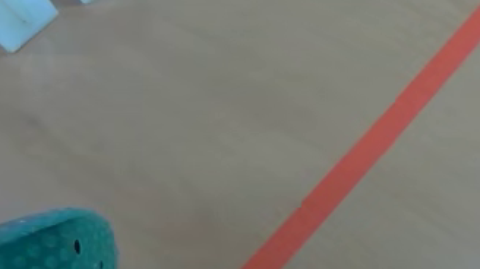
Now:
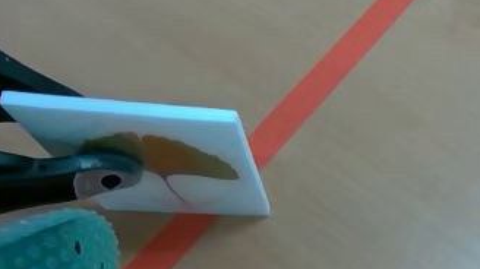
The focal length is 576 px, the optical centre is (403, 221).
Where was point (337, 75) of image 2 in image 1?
[392, 133]
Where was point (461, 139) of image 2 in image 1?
out of view
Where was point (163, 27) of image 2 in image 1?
[235, 95]
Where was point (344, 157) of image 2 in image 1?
[399, 209]
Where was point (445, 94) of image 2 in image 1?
out of view
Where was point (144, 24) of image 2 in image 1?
[219, 93]
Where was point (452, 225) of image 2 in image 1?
out of view
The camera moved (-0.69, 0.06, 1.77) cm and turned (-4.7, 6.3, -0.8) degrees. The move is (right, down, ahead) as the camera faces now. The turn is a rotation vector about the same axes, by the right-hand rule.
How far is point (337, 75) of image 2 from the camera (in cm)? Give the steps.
Same point in image 1: (392, 133)
Lens distortion: small
With the camera's turn undone = (392, 133) rotated by (4.7, -6.3, 0.8) degrees = (329, 82)
Parallax in x = 329 - 337 = -8 px, too small to triangulate
Estimated depth ≈ 36.0 cm
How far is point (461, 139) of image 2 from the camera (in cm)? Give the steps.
Same point in image 1: out of view, so can't triangulate
Estimated depth ≈ 34.5 cm
